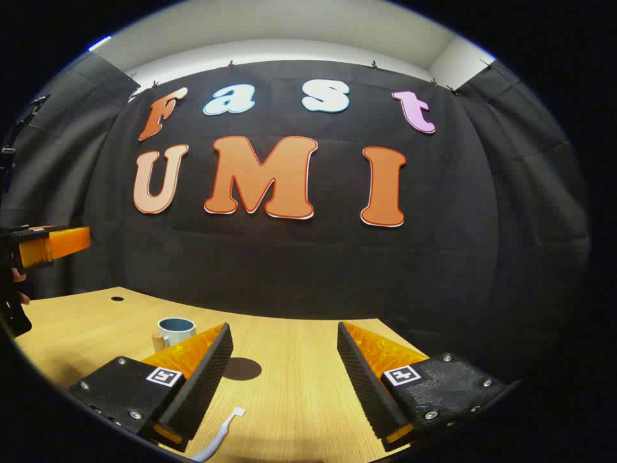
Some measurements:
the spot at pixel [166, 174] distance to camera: 63.9 cm.
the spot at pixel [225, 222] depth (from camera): 65.2 cm.
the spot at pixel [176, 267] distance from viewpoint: 65.1 cm.
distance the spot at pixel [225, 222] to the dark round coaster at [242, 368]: 50.9 cm.
